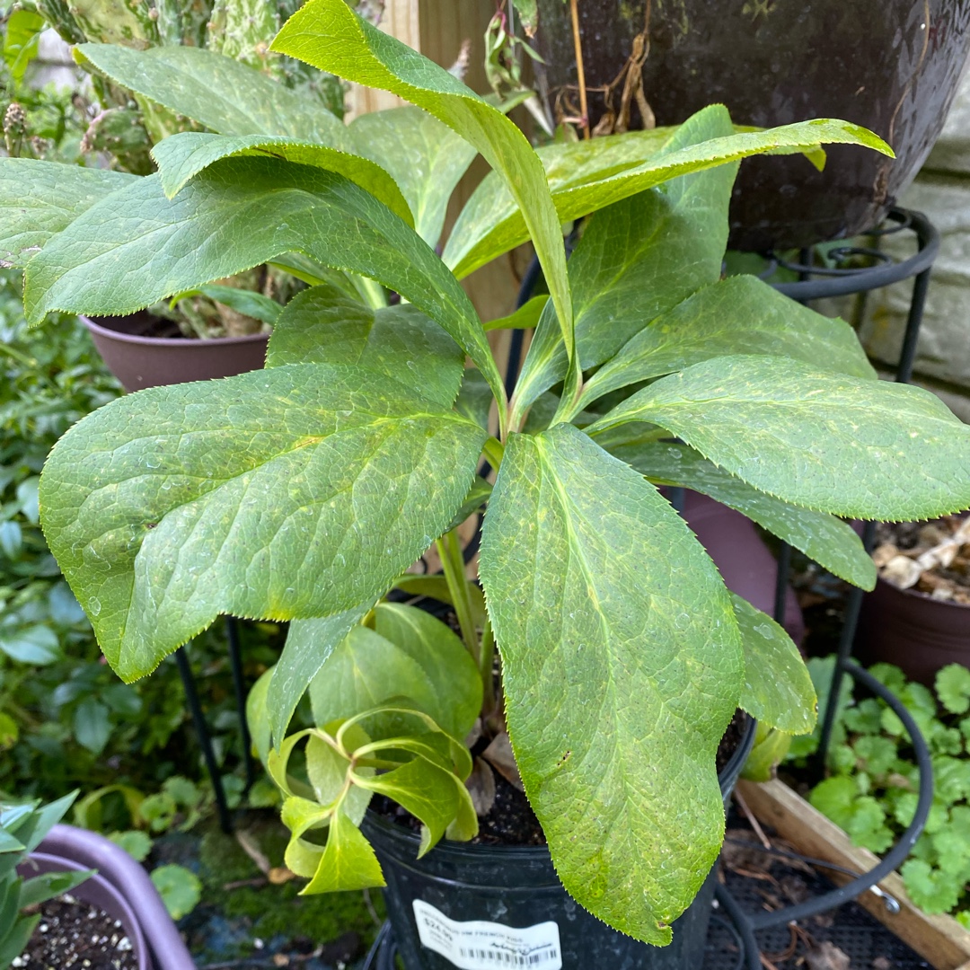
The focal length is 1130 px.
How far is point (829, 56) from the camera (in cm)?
53.2
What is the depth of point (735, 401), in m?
0.440
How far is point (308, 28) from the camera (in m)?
0.400
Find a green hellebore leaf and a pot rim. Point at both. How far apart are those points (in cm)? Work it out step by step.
Green hellebore leaf: at (612, 674), depth: about 40.9 cm
Pot rim: at (543, 850), depth: about 49.4 cm
Difference across the image: about 9.4 cm
Depth difference = 49.4 - 40.9 = 8.5 cm
Distance = sqrt(difference across the image^2 + depth difference^2) = sqrt(9.4^2 + 8.5^2) = 12.7 cm
